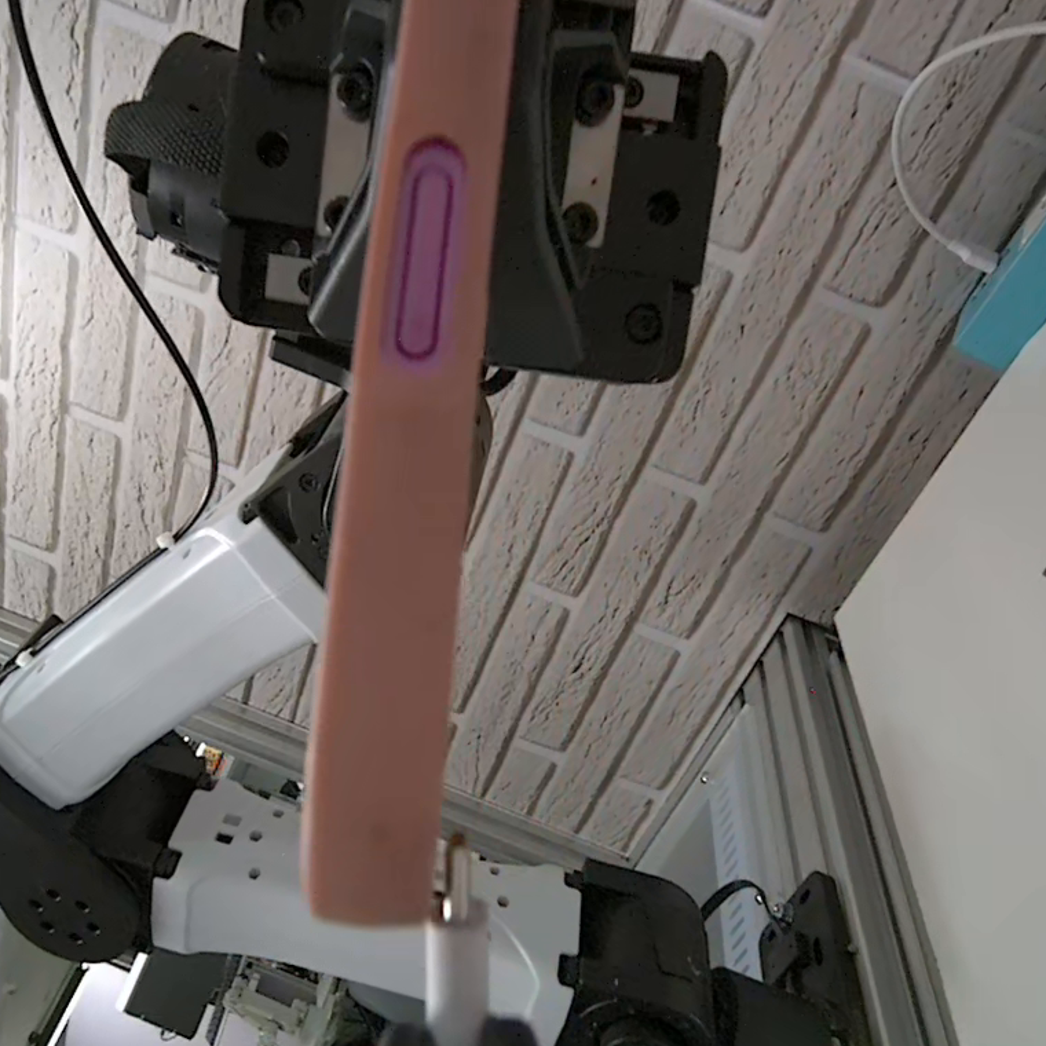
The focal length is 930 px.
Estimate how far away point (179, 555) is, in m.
0.34
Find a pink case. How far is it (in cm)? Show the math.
Pixel: (402, 492)
Edge pixels: (359, 322), (484, 337)
Apparent size = sqrt((484 - 359)^2 + (337 - 322)^2) = 126 px
Physical size: about 1.1 cm
Depth = focal length * physical size / apparent size = 930 * 1.1 / 126 = 8.1 cm
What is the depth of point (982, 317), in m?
0.53
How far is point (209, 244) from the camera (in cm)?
27.1
